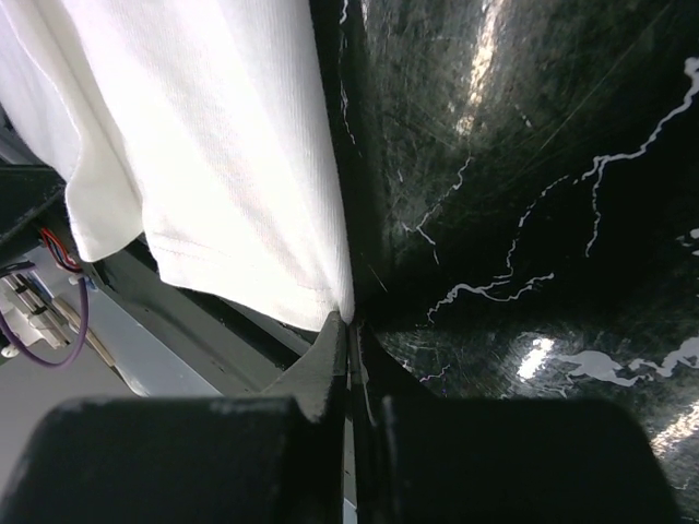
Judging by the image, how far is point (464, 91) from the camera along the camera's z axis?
0.257 feet

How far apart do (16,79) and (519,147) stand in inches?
9.55

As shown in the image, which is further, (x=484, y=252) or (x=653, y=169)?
(x=484, y=252)

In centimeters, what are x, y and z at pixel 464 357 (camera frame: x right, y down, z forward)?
(3.3, 2.7, 12.6)

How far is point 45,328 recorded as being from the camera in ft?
3.845

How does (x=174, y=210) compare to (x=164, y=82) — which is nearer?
(x=164, y=82)

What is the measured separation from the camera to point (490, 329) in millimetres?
111

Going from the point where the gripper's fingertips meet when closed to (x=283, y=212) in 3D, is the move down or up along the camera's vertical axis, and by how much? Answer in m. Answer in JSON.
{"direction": "up", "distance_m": 0.036}

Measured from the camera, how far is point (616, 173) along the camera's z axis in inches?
2.78

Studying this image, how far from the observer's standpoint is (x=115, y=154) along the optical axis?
0.178 metres

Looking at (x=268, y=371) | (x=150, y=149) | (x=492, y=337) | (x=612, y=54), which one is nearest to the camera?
(x=612, y=54)

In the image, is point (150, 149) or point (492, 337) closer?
point (492, 337)

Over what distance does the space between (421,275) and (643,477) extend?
0.285 feet

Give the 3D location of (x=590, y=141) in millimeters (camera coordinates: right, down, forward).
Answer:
(39, -21, 70)

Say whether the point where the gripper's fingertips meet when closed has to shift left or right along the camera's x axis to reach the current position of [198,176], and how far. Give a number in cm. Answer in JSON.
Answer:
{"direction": "left", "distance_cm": 5.1}

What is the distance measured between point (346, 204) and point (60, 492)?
0.096 meters

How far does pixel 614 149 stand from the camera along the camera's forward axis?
0.069 meters

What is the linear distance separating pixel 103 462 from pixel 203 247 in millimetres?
145

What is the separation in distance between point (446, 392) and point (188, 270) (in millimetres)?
116

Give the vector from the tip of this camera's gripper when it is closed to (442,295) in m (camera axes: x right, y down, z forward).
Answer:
(0.026, -0.012, -0.034)

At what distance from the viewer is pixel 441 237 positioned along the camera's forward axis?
0.104 metres

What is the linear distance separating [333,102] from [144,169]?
0.101 metres

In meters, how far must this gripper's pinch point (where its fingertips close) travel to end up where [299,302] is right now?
0.019

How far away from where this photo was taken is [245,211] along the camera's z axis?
0.458ft

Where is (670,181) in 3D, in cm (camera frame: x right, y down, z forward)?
(5.0, -1.3, 6.6)

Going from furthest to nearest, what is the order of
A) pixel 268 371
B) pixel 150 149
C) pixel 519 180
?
pixel 268 371 > pixel 150 149 > pixel 519 180

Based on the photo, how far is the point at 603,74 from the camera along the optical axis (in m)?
0.064
